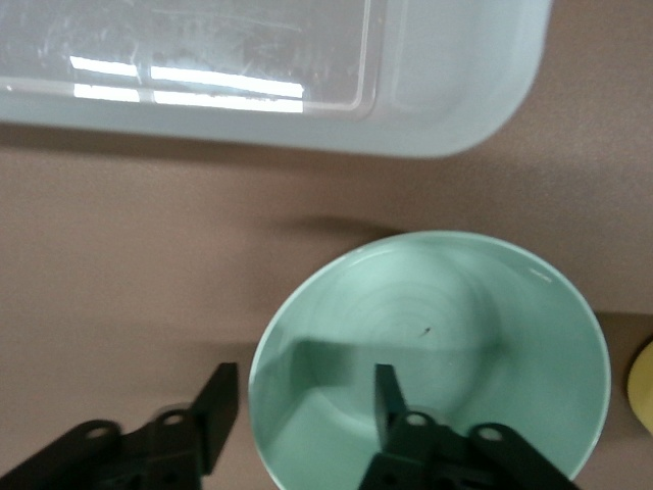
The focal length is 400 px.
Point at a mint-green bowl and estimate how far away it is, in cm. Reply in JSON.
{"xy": [491, 339], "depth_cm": 17.1}
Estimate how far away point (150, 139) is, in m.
0.15
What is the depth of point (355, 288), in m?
0.17
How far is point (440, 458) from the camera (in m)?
0.10
